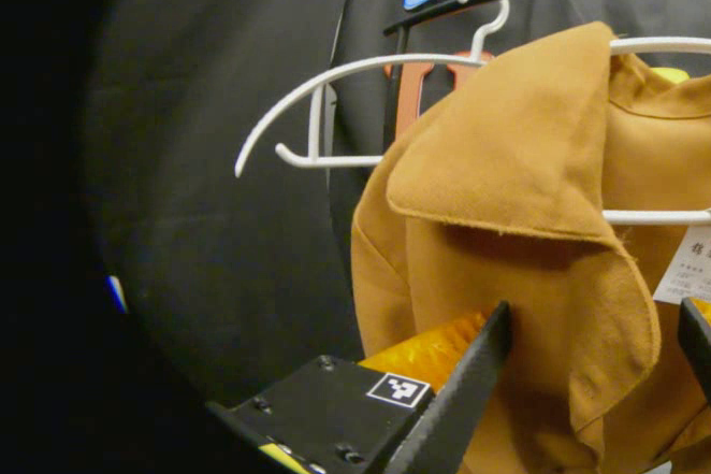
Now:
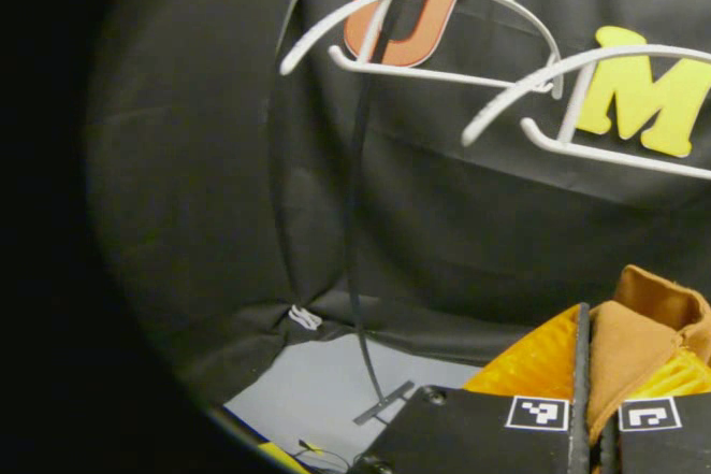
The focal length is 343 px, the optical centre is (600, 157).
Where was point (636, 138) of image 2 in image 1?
hidden
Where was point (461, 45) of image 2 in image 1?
hidden
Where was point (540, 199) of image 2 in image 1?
hidden
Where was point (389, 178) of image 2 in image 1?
hidden
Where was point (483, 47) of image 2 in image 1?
hidden
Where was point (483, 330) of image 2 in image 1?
hidden
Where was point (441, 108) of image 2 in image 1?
hidden
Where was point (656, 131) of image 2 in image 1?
out of view
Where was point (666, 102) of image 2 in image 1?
out of view
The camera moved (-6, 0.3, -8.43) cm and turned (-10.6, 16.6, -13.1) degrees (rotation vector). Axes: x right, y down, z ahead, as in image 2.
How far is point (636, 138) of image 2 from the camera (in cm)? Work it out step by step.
Same point in image 1: hidden, so can't triangulate
Estimated depth ≈ 83.2 cm
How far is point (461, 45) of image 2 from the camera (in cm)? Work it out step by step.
Same point in image 1: hidden, so can't triangulate
Estimated depth ≈ 71.1 cm
